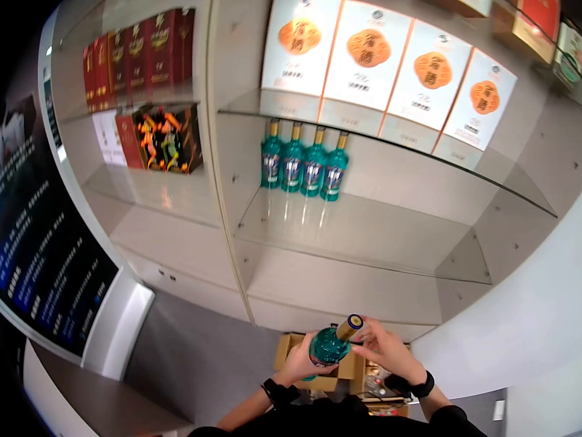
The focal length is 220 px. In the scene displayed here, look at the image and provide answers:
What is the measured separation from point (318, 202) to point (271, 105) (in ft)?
1.45

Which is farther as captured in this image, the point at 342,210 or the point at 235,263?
the point at 342,210

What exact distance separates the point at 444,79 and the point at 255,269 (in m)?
1.03

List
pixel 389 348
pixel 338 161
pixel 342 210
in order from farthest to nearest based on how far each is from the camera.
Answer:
pixel 342 210, pixel 338 161, pixel 389 348

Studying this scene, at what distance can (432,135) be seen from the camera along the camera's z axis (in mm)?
526

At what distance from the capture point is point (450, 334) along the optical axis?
793 millimetres

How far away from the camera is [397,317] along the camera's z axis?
40.70 inches

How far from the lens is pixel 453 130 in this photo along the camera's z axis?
486mm

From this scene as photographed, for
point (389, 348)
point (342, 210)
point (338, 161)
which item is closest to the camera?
point (389, 348)

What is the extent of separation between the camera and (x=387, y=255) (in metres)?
1.05

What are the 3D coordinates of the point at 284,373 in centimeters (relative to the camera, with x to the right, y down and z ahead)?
(-2.6, 32.2, 38.7)

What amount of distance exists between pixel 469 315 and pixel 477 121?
32.35 inches

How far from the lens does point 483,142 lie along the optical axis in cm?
48.0

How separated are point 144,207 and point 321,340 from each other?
1.32m

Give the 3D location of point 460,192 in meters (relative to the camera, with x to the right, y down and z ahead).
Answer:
(0.720, -0.118, 0.757)

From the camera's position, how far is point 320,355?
1.252 ft

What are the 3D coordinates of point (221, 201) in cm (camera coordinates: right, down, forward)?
(-18.7, -4.5, 57.8)

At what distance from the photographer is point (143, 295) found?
150.9cm

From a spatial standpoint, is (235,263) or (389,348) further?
(235,263)

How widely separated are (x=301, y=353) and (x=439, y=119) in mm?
696

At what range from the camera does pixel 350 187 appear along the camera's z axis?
86.5cm

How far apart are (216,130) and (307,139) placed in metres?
0.40
